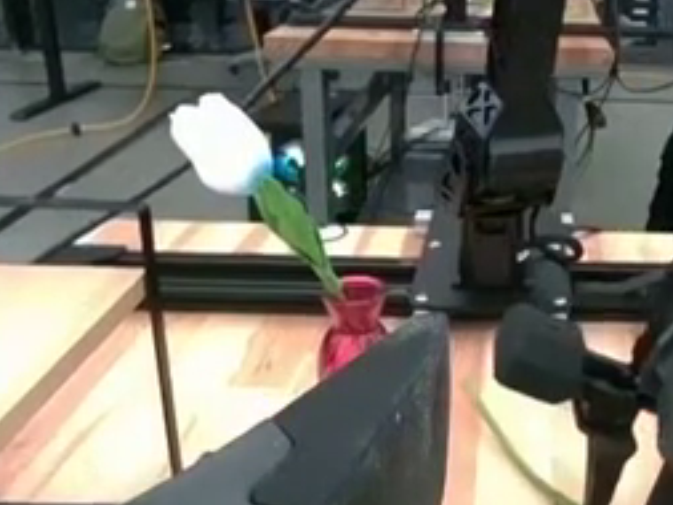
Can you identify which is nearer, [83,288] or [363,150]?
[83,288]

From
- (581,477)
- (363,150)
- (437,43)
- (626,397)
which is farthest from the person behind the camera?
(363,150)

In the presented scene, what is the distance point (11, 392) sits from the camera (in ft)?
1.161

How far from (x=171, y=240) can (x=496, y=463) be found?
443 mm

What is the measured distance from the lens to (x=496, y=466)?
0.514 metres

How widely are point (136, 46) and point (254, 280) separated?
14.110 ft

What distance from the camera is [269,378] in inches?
24.70

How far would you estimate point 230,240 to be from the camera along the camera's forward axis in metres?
0.852

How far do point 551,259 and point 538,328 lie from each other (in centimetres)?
30.5

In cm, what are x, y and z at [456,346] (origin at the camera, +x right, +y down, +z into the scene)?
(9.1, 7.1, 64.7)

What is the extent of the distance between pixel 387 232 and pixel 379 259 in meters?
0.105

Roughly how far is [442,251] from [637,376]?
36.4 centimetres

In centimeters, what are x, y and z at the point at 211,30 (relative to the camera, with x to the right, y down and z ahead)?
(-63.3, -117.1, 469.8)

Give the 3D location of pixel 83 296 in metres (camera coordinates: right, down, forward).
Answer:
(-0.111, 0.019, 0.425)

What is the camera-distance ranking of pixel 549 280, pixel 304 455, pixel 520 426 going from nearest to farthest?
1. pixel 304 455
2. pixel 520 426
3. pixel 549 280

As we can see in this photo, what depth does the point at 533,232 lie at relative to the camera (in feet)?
2.249

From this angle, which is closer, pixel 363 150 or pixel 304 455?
pixel 304 455

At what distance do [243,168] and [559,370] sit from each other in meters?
0.172

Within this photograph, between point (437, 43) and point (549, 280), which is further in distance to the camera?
point (437, 43)

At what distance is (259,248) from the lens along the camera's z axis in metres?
0.833

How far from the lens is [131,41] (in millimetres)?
4773

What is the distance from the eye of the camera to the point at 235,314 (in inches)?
28.43

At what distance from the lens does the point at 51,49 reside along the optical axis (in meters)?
4.619
